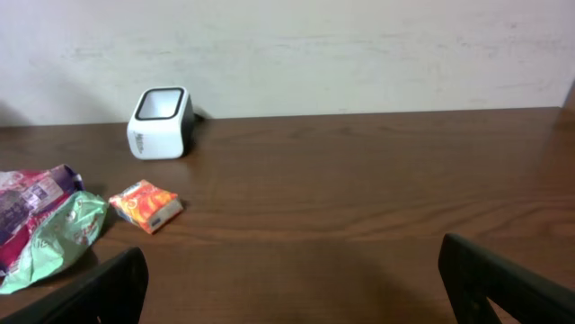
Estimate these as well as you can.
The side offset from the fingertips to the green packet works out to 23.1 cm left.
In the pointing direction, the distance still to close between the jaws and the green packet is 17.2 cm.
